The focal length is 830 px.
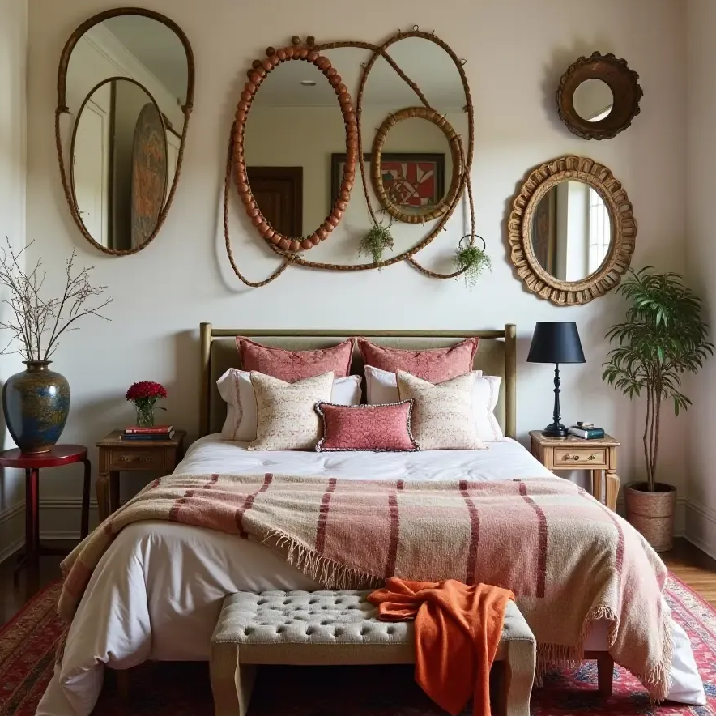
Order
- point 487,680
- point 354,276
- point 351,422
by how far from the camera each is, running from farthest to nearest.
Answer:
point 354,276, point 351,422, point 487,680

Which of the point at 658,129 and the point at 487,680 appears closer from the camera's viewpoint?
the point at 487,680

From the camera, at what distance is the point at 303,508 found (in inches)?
115

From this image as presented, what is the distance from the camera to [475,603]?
8.37 ft

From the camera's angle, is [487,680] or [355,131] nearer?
[487,680]

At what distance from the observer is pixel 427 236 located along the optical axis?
15.9ft

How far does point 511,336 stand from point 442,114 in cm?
134

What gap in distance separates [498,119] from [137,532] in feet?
10.6

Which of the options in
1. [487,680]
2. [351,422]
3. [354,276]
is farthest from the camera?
[354,276]

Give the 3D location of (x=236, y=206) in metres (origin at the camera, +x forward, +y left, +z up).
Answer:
(4.80, 0.70, 0.87)

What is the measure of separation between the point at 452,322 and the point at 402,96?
134cm

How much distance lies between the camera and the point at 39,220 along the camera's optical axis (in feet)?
15.6

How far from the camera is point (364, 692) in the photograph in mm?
2862

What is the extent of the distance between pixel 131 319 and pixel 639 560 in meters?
3.14

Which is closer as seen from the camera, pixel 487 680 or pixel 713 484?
pixel 487 680

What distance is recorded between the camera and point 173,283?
482 centimetres

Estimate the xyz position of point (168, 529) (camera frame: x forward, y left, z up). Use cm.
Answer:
(279, 63, -57)

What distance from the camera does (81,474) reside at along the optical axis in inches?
191

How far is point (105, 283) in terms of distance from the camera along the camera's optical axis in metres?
4.80

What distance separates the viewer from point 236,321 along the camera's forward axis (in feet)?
15.9

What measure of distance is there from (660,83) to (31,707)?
447 centimetres

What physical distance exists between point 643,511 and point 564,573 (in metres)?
2.07

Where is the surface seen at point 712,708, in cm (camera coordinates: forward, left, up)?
(279, -118, -116)
